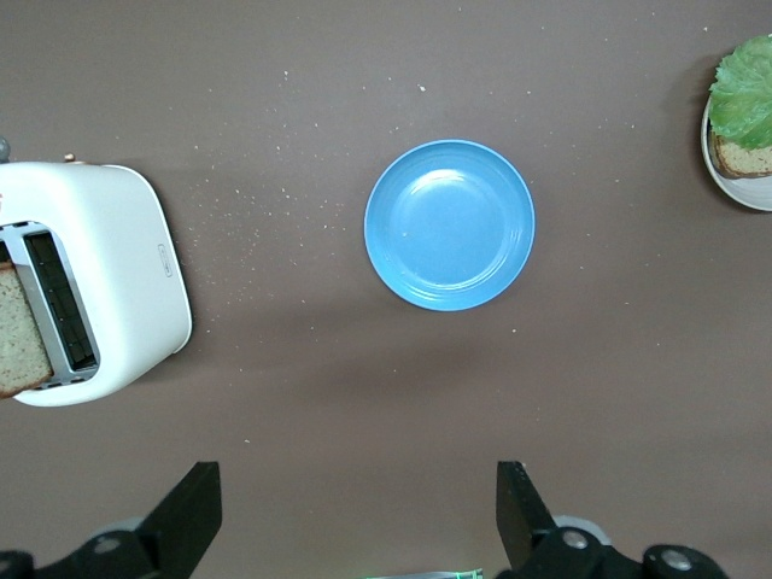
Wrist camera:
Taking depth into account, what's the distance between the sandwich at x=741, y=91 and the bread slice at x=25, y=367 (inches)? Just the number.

29.8

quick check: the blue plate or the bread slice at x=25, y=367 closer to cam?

bread slice

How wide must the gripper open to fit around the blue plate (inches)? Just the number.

7.8

